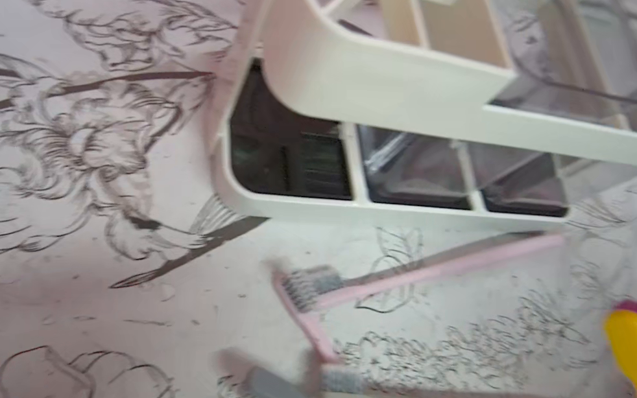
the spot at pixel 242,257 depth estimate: 200 mm
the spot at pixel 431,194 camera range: 249 mm
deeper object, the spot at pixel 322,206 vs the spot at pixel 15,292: the spot at pixel 322,206
